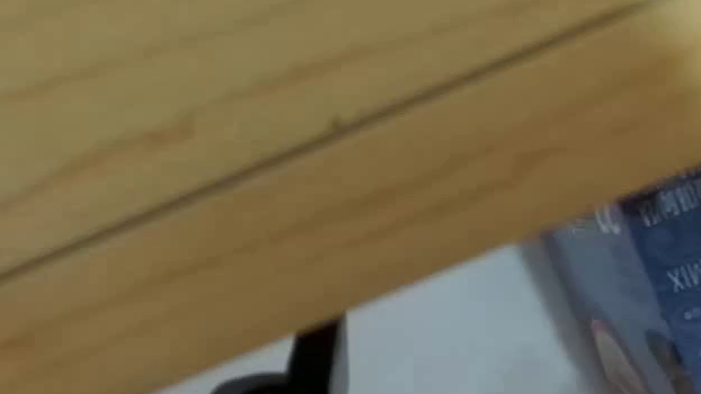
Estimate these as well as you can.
- more distant of the blue cocoa-mix box seen at (697, 330) / point (43, 327): The blue cocoa-mix box seen at (697, 330)
- point (437, 161) observed depth: 7.6 centimetres
- distance from camera to point (159, 79): 7.5 centimetres
- point (44, 268) camera range: 7.9 centimetres
- viewer distance to point (481, 322): 35.6 centimetres
- camera-nearest of point (307, 153) and point (401, 358): Point (307, 153)
- the blue cocoa-mix box seen at (697, 330) → point (43, 327) length: 16.9 centimetres
